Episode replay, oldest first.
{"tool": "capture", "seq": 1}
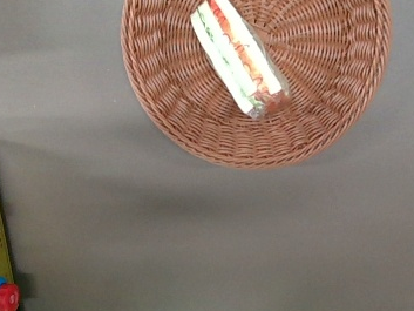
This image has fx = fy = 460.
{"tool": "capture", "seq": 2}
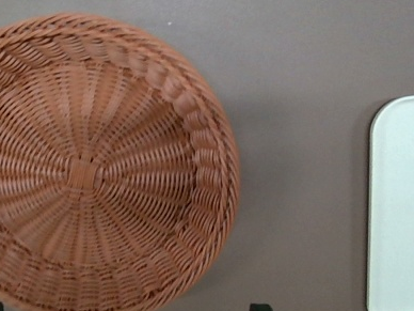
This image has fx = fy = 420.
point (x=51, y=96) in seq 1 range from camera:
59.8cm
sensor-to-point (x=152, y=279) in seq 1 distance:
67.0cm
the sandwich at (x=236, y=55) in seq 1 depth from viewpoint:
46.9cm
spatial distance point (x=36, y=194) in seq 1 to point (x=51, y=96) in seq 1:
14.0cm
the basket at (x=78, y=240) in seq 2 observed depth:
42.1cm
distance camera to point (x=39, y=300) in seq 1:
69.6cm
